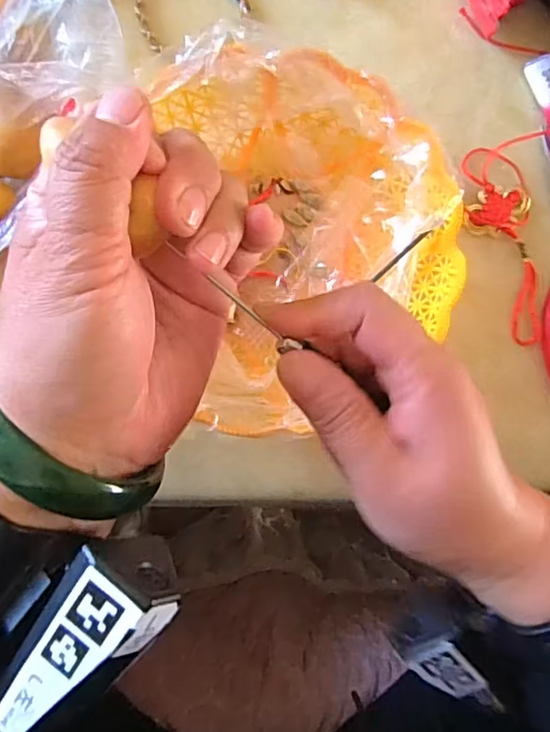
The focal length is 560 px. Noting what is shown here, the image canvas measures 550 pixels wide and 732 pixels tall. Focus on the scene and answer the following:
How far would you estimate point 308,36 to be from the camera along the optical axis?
1.110ft

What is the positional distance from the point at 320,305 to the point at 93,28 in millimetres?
172

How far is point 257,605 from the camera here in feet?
1.798

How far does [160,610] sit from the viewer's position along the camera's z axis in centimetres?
18.7

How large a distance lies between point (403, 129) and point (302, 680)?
1.452 ft

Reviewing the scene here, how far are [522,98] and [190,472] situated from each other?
0.329 m

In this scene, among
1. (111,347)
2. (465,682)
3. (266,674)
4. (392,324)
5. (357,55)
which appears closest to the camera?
(111,347)

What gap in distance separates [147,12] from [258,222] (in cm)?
23.1

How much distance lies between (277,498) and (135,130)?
0.243m

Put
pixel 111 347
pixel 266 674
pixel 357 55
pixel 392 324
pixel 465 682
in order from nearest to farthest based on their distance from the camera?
1. pixel 111 347
2. pixel 392 324
3. pixel 465 682
4. pixel 357 55
5. pixel 266 674

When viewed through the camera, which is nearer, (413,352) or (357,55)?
(413,352)

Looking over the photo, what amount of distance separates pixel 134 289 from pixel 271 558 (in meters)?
0.487

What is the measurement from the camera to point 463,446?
211mm

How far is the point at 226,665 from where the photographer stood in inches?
19.42

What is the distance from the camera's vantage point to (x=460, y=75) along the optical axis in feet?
1.156

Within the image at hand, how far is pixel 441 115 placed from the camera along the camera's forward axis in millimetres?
359

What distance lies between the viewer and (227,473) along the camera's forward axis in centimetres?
35.1

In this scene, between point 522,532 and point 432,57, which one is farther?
point 432,57

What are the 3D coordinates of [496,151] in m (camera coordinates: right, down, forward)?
(0.143, -0.139, 0.344)

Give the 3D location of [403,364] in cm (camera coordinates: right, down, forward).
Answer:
(4.8, -0.1, 20.4)

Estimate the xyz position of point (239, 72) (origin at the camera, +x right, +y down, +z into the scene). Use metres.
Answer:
(-0.018, -0.153, 0.283)

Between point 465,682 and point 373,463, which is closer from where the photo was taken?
point 373,463

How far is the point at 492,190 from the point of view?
349 millimetres
